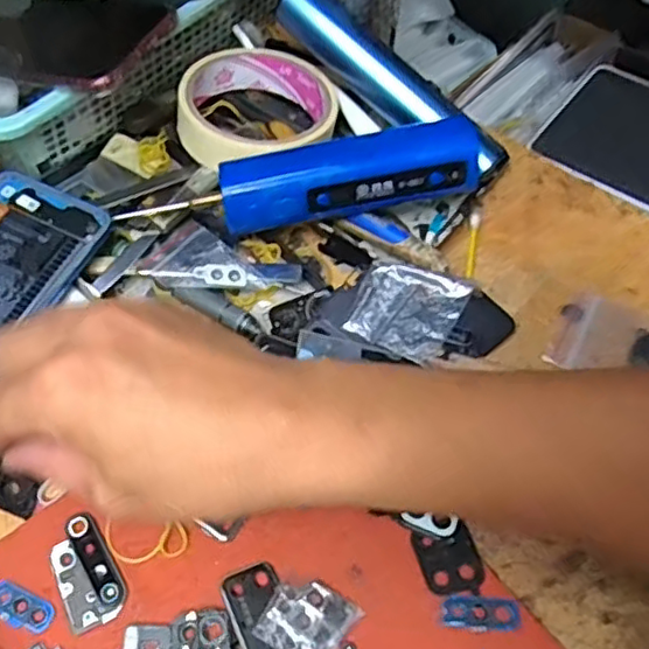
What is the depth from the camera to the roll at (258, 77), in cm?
40.9
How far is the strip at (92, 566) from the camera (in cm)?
31.2
